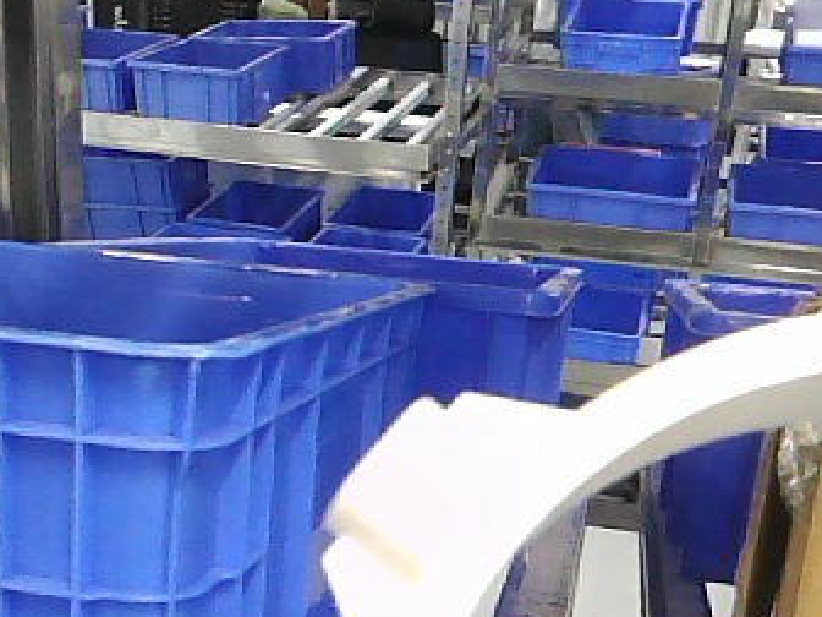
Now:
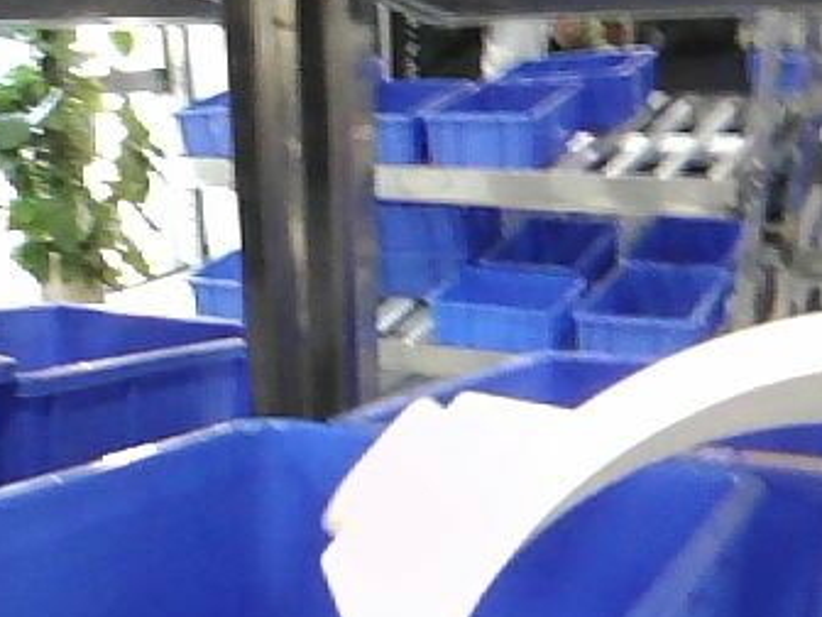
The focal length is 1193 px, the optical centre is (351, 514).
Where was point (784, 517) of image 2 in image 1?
[451, 332]
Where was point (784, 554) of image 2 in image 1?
[451, 357]
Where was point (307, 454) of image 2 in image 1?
[11, 268]
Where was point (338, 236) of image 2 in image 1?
[39, 96]
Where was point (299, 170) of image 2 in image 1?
out of view
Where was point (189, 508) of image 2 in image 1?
out of view
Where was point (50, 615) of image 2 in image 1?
out of view
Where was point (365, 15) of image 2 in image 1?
out of view
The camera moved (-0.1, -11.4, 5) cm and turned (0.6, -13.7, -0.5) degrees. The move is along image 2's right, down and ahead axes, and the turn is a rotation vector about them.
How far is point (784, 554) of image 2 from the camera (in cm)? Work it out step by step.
In image 1: (451, 357)
Lens distortion: small
Without the rotation = (451, 357) rotated by (-0.6, 13.7, 0.5) degrees = (751, 364)
Shift in y = 364 − 554 = -190 px
Pixels from centre = 364 − 514 = -150 px
Depth = (focal length × move down − pixels from centre × move ahead) / shift = (1193 × (-11.4) − (-150) × 5) / (-190) = (-13600.2 − (-750)) / (-190) = -12850.2 / (-190) = 67.6 cm
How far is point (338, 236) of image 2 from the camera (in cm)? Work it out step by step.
In image 1: (39, 96)
Lens distortion: small
Without the rotation = (39, 96) rotated by (-0.6, 13.7, 0.5) degrees = (335, 122)
Shift in y = 122 − 236 = -114 px
Pixels from centre = 122 − 514 = -392 px
Depth = (focal length × move down − pixels from centre × move ahead) / shift = (1193 × (-11.4) − (-392) × 5) / (-114) = (-13600.2 − (-1960)) / (-114) = -11640.2 / (-114) = 102.1 cm
